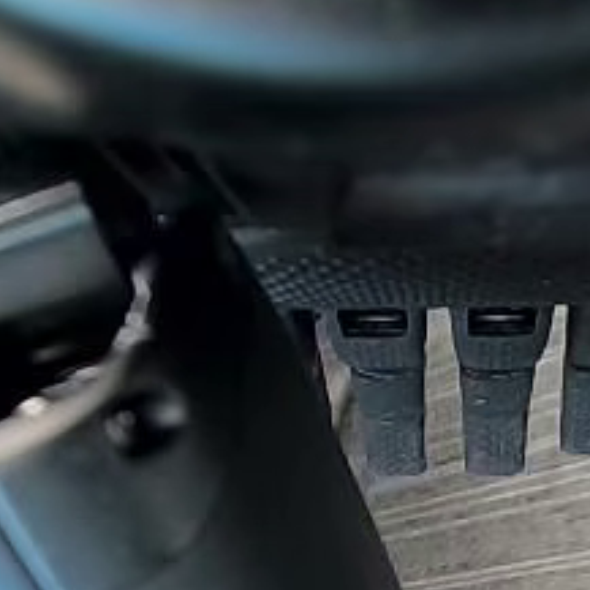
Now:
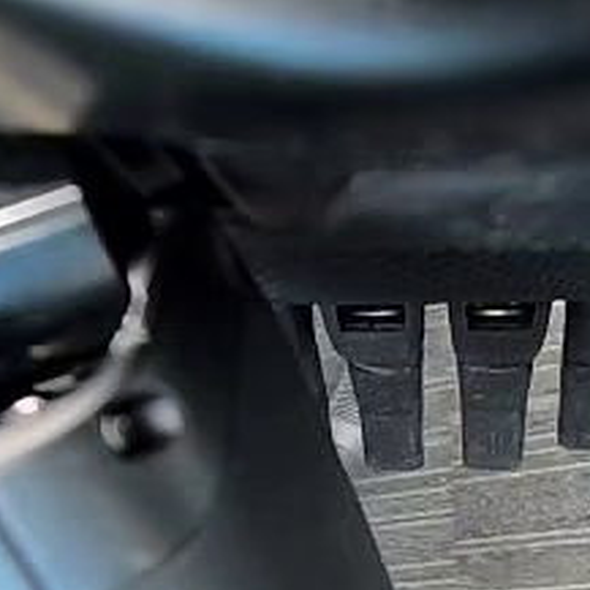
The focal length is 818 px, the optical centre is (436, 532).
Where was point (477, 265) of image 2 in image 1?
on the gripper
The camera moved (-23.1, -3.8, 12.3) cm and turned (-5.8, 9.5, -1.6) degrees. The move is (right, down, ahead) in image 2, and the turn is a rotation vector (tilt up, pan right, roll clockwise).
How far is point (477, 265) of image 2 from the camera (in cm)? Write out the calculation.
Same point in image 1: it moves with the camera, so can't triangulate
Depth ≈ 8.5 cm
